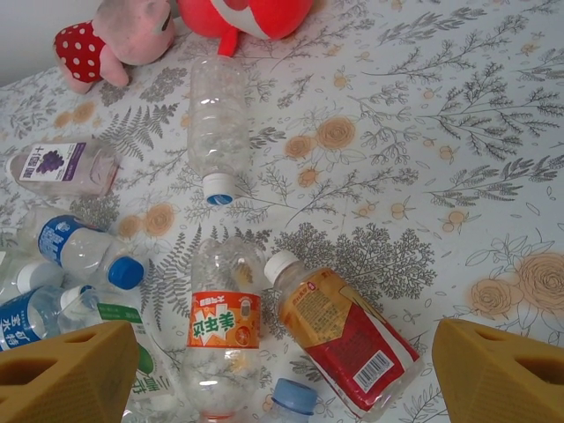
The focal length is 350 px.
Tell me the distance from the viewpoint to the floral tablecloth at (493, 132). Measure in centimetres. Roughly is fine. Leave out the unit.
30
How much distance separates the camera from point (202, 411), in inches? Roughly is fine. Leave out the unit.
10
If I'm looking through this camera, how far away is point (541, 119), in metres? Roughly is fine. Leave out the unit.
0.30
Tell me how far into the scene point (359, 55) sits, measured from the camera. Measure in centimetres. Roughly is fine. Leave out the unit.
38
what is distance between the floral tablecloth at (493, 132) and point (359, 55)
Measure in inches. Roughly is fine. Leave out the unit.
6
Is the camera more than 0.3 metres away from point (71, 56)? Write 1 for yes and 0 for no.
1
